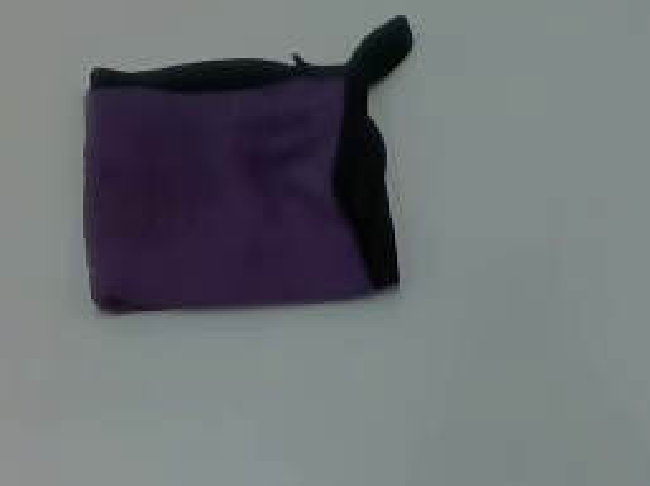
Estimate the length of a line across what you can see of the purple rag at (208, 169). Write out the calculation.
Real size ~ 11.4 cm
Edges: (83, 177), (386, 158)
Size in the image = sqrt((386 - 83)**2 + (177 - 158)**2) = 304 px
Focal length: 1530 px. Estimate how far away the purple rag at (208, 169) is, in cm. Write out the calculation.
Distance = focal length * real size / size in the image = 1530 * 11.4 / 304 = 57.4 cm
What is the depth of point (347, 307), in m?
0.56
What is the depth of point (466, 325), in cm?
54.9
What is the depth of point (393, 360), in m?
0.54
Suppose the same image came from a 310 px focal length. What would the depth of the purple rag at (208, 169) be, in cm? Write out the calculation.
Distance = focal length * real size / size in the image = 310 * 11.4 / 304 = 11.6 cm
